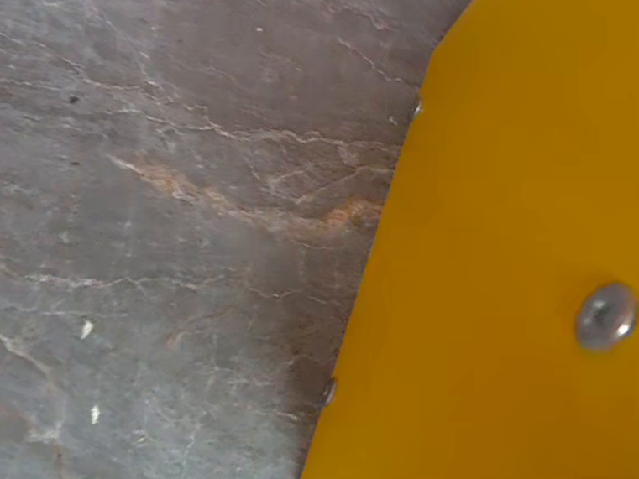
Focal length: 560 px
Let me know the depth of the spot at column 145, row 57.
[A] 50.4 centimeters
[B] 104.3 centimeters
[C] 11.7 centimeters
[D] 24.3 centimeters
[D]
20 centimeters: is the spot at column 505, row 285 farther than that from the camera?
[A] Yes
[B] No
[B]
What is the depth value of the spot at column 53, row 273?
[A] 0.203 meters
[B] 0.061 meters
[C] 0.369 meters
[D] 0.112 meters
[A]
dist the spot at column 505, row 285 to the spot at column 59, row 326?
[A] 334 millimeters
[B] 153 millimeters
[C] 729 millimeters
[B]
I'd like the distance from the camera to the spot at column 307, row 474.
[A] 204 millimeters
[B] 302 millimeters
[A]
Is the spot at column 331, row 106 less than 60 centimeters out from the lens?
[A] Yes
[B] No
[A]
